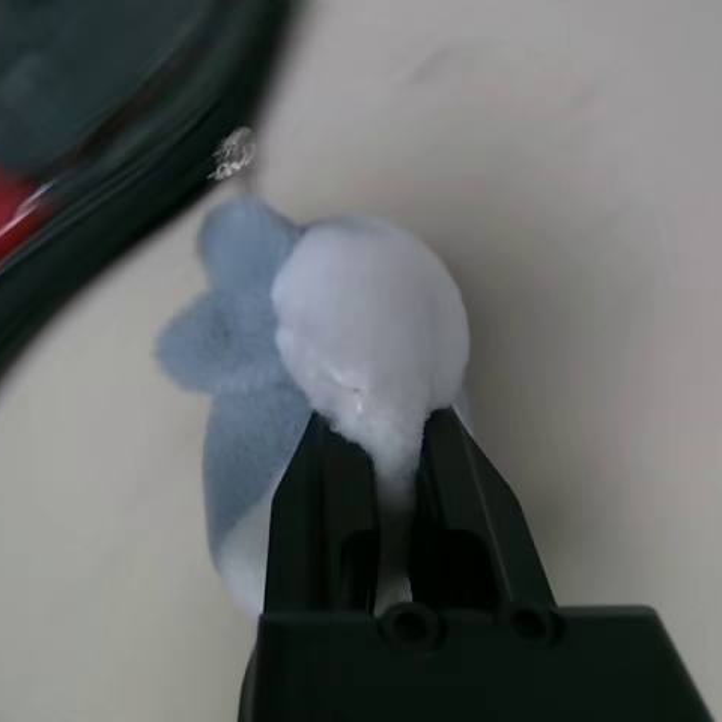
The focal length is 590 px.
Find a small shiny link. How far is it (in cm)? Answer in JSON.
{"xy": [233, 151], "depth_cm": 18.2}
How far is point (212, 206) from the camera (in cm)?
18.2
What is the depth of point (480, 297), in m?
0.19
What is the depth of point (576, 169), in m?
0.19
